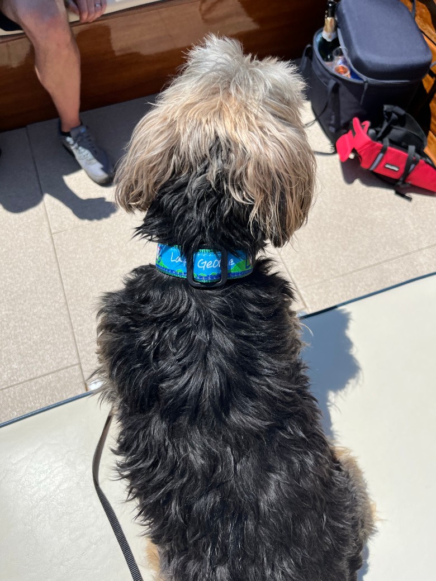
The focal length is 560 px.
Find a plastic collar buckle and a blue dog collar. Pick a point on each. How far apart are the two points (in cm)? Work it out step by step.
Plastic collar buckle: at (208, 284), depth ≈ 68.6 cm
Blue dog collar: at (202, 266), depth ≈ 68.0 cm
Gap in the image plane ≈ 2.3 cm
Depth gap = 68.6 - 68.0 = 0.6 cm
Straight-line distance = √(gap in the image plane² + depth gap²) = √(2.3² + 0.6²) = 2.4 cm
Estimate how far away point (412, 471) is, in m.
0.935
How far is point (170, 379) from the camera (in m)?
0.682
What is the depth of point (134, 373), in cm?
70.5
